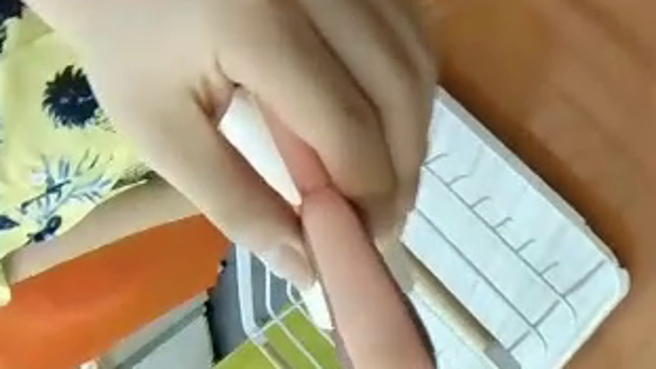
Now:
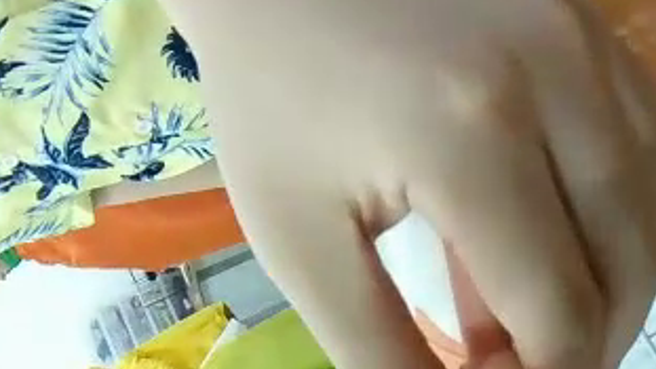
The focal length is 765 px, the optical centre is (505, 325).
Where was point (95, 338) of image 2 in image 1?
out of view
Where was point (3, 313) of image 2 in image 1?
out of view
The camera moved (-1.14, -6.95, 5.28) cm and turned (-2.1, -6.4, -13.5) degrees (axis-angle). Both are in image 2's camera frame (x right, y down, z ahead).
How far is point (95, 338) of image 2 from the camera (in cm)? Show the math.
In image 1: out of view, so can't triangulate
Depth by eye: about 445.8 cm
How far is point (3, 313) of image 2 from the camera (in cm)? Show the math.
In image 1: out of view, so can't triangulate
Depth by eye: about 417.7 cm
